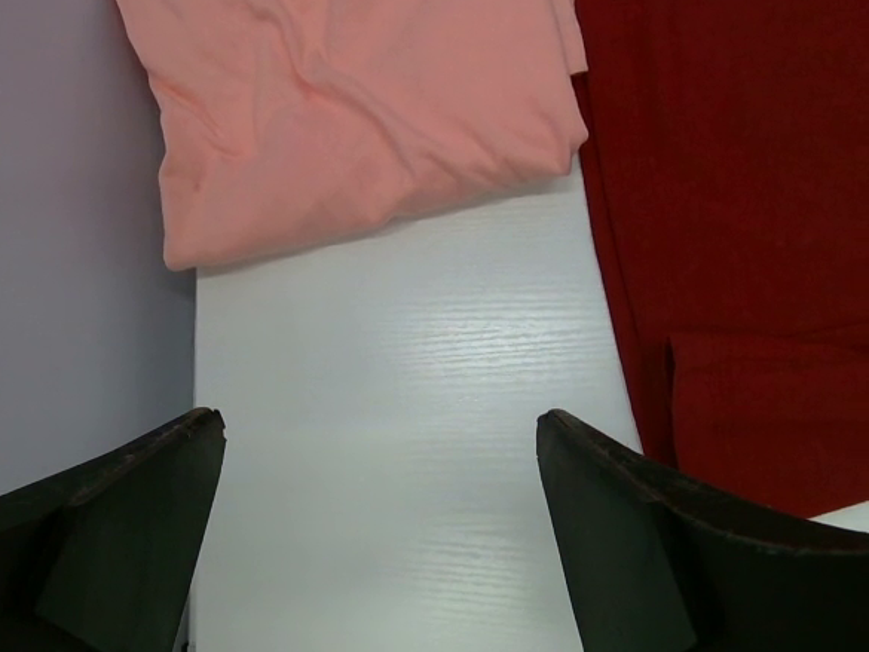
Q1. Is the gripper more to the left than the red cloth at (725, 97) is? Yes or no?
A1. Yes

Q2. How much does the wrist need to advance for the fingertips to be even with the red cloth at (725, 97)? Use inches. A rough figure will do.
A2. 8

